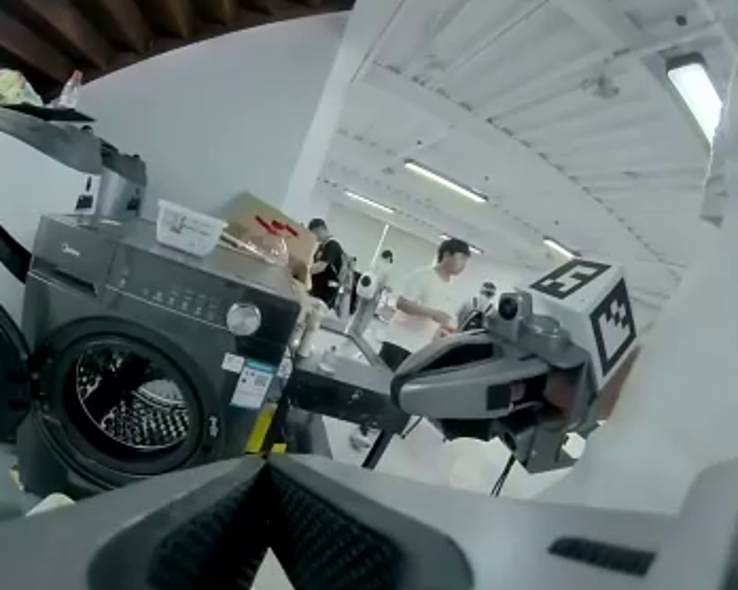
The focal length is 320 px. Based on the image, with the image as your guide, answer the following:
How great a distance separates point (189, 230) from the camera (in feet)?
1.98

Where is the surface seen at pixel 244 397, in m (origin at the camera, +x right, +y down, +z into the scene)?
(-0.242, 0.214, 0.597)

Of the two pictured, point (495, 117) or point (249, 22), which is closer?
point (249, 22)

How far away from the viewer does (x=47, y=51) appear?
0.79 meters

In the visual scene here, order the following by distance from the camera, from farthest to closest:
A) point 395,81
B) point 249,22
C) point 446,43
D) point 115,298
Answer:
point 395,81 > point 446,43 > point 249,22 > point 115,298

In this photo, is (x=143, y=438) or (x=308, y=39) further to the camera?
(x=308, y=39)

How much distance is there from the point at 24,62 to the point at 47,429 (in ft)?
5.67

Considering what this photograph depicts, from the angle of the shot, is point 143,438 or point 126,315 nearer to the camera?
point 126,315

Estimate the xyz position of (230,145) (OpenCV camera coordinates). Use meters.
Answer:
(-0.827, -0.967, 1.771)

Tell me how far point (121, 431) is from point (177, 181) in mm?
1629

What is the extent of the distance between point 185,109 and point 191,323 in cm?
177.5

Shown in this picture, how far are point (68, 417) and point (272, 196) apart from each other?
177.1 centimetres

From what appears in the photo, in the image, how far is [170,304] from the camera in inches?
19.98

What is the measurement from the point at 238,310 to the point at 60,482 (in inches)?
28.83

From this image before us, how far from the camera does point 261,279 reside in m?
0.65

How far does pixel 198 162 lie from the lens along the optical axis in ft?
5.63

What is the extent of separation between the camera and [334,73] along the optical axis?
184.4cm

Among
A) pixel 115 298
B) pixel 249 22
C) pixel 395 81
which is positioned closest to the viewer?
pixel 115 298

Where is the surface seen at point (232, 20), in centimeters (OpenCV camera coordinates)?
(-65.5, -159.6, 137.3)

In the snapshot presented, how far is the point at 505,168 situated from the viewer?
11.015 feet

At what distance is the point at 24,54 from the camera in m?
0.67

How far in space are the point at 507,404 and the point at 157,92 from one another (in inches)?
88.37

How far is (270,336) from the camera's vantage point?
58.2cm
